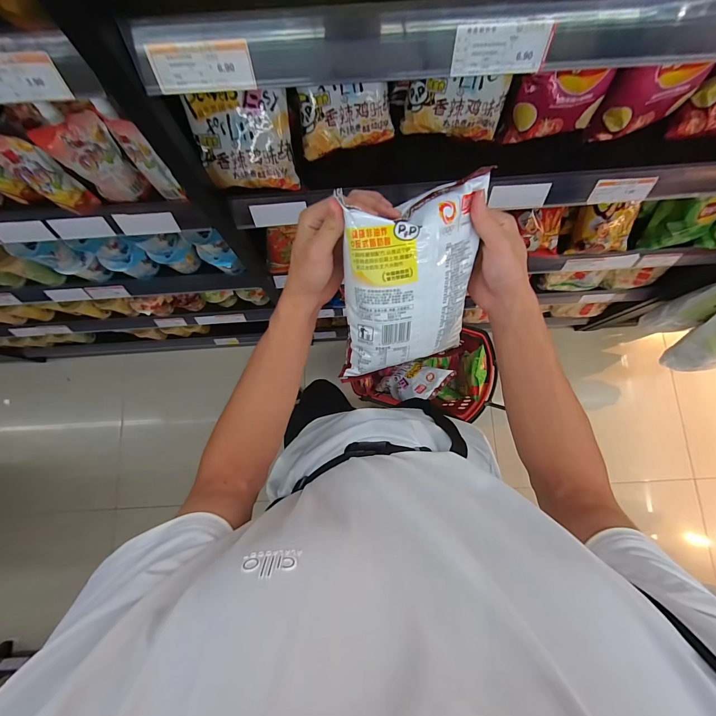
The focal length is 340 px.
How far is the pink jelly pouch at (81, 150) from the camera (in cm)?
48.4
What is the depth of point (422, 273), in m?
0.338
